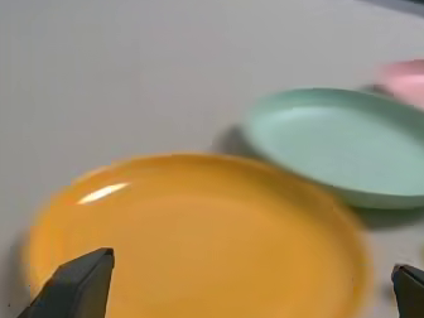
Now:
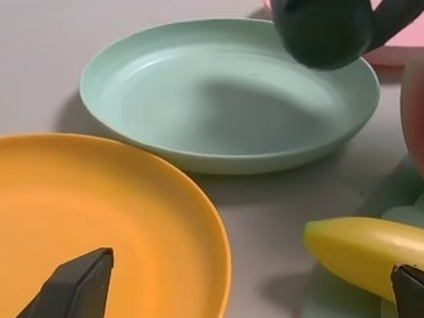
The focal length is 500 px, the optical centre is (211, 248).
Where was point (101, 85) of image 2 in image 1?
[259, 124]
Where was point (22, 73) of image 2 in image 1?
[190, 106]
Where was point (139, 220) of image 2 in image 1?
[294, 225]
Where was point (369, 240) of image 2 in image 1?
out of view
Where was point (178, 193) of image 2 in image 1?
[327, 210]
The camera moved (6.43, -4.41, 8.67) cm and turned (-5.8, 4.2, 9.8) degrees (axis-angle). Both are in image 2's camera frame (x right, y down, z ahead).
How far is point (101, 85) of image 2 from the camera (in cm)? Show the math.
Same point in image 1: (259, 124)
Lens distortion: small
With the camera's turn undone = (259, 124) rotated by (5.8, -4.2, -9.8) degrees = (196, 66)
Disparity in x = 196 - 101 = 95 px
Pixels from centre = 196 - 211 = -15 px
Depth = (focal length · move right - pixels from centre · move ahead) / disparity = (500 · 6.43 - (-15) · 8.67) / 95 = (3215 - (-130.05)) / 95 = 3345.05 / 95 = 35.2 cm
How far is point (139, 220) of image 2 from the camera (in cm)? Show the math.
Same point in image 1: (294, 225)
Lens distortion: small
With the camera's turn undone = (294, 225) rotated by (5.8, -4.2, -9.8) degrees = (248, 164)
Disparity in x = 248 - 139 = 109 px
Pixels from centre = 248 - 211 = 37 px
Depth = (focal length · move right - pixels from centre · move ahead) / disparity = (500 · 6.43 - 37 · 8.67) / 109 = (3215 - 320.79) / 109 = 2894.21 / 109 = 26.6 cm
